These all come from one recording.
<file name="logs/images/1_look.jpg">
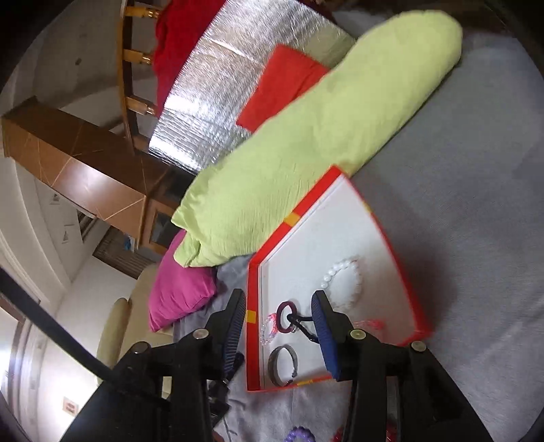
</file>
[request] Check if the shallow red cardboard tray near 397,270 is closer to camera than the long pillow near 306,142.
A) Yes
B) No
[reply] A) Yes
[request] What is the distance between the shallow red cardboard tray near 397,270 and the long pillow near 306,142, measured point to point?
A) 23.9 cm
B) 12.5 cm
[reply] A) 23.9 cm
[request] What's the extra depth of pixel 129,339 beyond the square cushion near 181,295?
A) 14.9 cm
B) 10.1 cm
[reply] B) 10.1 cm
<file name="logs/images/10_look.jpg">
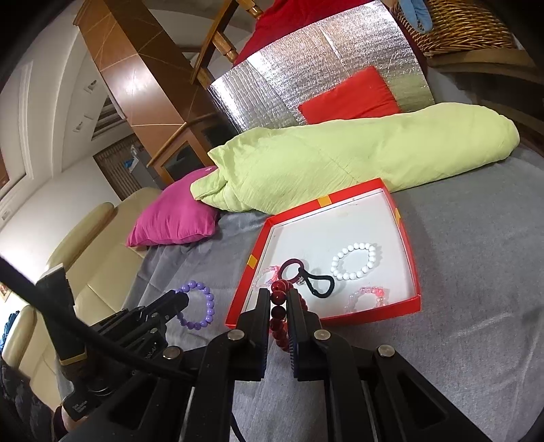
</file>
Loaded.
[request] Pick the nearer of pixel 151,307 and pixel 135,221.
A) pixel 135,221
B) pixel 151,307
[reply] B) pixel 151,307
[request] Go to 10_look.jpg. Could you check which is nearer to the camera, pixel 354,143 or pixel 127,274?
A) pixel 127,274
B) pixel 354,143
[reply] B) pixel 354,143
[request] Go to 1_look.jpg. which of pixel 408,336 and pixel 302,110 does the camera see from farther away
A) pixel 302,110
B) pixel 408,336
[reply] A) pixel 302,110
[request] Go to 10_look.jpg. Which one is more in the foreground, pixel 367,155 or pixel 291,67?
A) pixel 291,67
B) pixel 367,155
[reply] B) pixel 367,155
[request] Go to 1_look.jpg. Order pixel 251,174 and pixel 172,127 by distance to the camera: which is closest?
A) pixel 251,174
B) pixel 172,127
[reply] A) pixel 251,174
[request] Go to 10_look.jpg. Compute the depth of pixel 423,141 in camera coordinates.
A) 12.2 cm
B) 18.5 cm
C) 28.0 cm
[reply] C) 28.0 cm
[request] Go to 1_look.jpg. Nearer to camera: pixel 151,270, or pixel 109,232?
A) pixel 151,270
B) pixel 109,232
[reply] A) pixel 151,270
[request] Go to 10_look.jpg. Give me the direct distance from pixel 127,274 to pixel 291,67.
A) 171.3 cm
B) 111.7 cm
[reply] B) 111.7 cm
